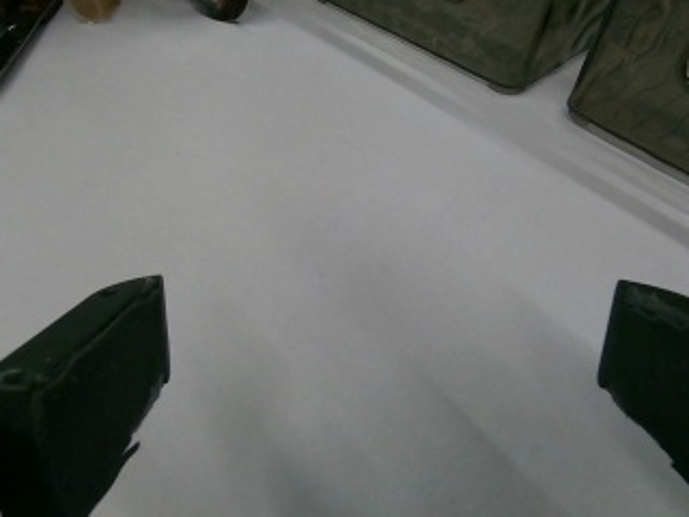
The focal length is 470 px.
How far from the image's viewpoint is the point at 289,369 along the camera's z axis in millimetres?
136

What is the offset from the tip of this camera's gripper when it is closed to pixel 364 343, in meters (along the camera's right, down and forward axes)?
(-0.001, 0.019, 0.028)

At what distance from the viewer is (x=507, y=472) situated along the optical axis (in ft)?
0.384

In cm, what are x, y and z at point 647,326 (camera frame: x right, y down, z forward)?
(5.1, 1.1, 7.9)

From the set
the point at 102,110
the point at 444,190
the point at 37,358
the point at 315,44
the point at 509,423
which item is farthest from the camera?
the point at 315,44

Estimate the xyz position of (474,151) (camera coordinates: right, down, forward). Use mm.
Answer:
(53, -44, 193)

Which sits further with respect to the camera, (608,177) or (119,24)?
(119,24)

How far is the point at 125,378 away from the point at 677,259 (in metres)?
0.169

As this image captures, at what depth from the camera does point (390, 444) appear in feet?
0.399

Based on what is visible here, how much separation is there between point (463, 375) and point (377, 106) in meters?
0.132

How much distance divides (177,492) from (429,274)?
0.096 meters

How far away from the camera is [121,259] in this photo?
161 mm

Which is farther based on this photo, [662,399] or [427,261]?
[427,261]

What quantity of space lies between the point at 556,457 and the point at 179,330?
11.1 centimetres

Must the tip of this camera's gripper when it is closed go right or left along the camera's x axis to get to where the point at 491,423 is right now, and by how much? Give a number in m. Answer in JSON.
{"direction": "right", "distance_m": 0.032}

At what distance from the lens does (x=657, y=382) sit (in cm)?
7.7

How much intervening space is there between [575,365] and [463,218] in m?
0.062

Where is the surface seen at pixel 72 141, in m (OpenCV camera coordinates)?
(-0.120, -0.052, 0.203)

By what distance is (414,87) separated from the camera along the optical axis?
22.2 centimetres

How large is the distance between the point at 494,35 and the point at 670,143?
0.275 feet

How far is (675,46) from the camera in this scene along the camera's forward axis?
0.530 ft

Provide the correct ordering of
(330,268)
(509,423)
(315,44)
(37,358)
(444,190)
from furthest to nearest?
1. (315,44)
2. (444,190)
3. (330,268)
4. (509,423)
5. (37,358)

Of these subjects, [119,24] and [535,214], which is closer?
[535,214]

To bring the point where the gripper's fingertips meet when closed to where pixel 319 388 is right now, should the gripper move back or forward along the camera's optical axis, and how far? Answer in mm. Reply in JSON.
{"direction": "forward", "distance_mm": 19}

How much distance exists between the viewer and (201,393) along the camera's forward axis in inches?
5.16

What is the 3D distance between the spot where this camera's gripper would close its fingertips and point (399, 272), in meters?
0.045

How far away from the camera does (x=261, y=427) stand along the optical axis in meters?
0.125
